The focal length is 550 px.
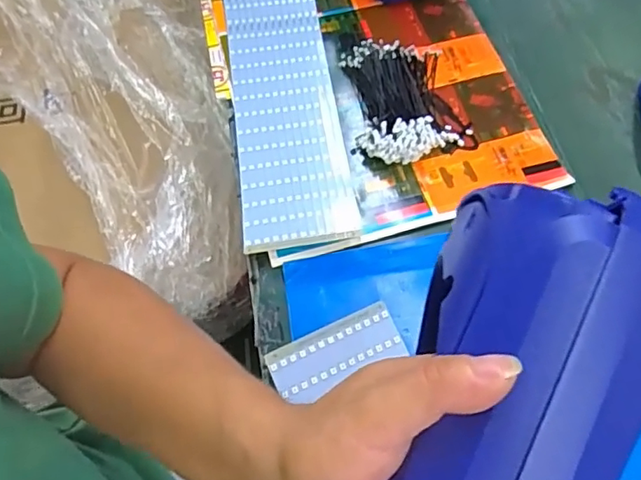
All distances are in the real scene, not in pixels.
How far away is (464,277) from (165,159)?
0.903m

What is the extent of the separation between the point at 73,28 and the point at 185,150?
44.5 centimetres

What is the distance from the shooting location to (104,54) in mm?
1182

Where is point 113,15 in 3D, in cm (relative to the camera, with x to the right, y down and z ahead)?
(-43.4, -47.4, 117.0)

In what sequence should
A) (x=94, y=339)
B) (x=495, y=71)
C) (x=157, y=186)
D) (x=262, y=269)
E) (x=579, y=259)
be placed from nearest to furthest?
(x=579, y=259) < (x=94, y=339) < (x=262, y=269) < (x=495, y=71) < (x=157, y=186)

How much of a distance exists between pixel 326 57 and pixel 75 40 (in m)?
0.718

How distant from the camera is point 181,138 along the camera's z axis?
104.7cm

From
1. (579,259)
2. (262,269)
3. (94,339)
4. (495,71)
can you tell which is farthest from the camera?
(495,71)

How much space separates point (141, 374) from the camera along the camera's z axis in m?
0.290

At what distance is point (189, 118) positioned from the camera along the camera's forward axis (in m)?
1.089

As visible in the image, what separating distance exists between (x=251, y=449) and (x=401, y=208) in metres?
0.429

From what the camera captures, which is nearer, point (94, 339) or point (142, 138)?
point (94, 339)

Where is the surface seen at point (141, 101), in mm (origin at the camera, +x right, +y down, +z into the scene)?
(-354, -277, 1108)

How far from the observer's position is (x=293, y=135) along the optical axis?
69.0 cm

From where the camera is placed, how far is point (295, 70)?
730 millimetres

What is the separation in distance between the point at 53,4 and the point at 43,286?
118.7 centimetres

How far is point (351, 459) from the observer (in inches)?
8.32

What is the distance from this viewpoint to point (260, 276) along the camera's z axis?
613mm

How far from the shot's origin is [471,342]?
0.702ft

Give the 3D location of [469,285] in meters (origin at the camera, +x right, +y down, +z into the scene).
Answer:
(0.063, 0.019, 0.230)

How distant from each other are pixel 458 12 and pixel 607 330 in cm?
67.1

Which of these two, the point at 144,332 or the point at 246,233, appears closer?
the point at 144,332
